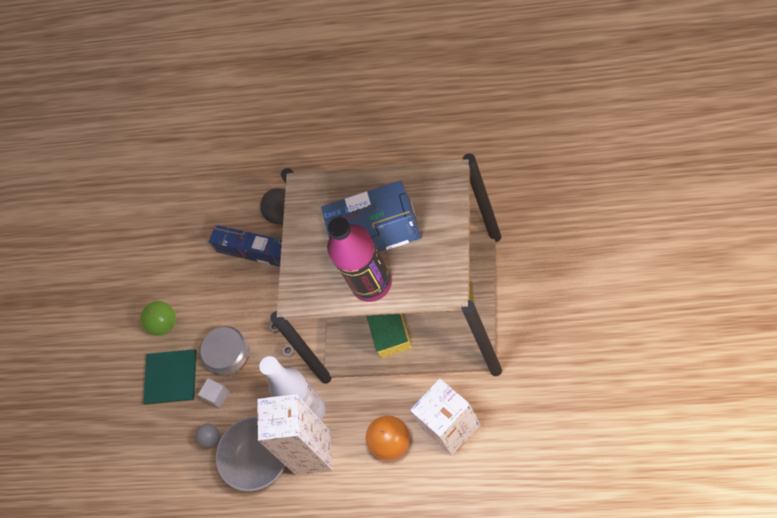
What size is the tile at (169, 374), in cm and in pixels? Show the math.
True span ≈ 9.3 cm
Endpoints: (169, 351), (169, 401)
Span in pixels = 401 − 351 = 50 px
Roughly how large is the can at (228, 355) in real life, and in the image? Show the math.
True span ≈ 9.0 cm
Endpoints: (207, 333), (241, 368)
Span in pixels = √((241 − 207)² + (368 − 333)²) = 49 px
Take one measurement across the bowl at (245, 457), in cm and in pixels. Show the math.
True span ≈ 11.8 cm
Endpoints: (228, 428), (262, 487)
Span in pixels = √((262 − 228)² + (487 − 428)²) = 68 px
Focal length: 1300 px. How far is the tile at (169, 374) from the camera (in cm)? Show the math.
Distance = focal length × true span ÷ span in pixels = 1300 × 9.3 ÷ 50 = 241.8 cm
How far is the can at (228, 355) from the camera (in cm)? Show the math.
Distance = focal length × true span ÷ span in pixels = 1300 × 9.0 ÷ 49 = 238.8 cm
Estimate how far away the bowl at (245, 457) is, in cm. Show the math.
Distance = focal length × true span ÷ span in pixels = 1300 × 11.8 ÷ 68 = 225.6 cm
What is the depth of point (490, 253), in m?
2.266
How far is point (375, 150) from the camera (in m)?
2.418
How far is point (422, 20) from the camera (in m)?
2.515
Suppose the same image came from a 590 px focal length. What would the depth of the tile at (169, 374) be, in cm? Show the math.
Distance = focal length × true span ÷ span in pixels = 590 × 9.3 ÷ 50 = 109.7 cm
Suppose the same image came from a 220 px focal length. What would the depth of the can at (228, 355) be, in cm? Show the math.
Distance = focal length × true span ÷ span in pixels = 220 × 9.0 ÷ 49 = 40.4 cm
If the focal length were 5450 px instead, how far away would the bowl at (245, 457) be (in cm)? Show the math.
Distance = focal length × true span ÷ span in pixels = 5450 × 11.8 ÷ 68 = 945.7 cm
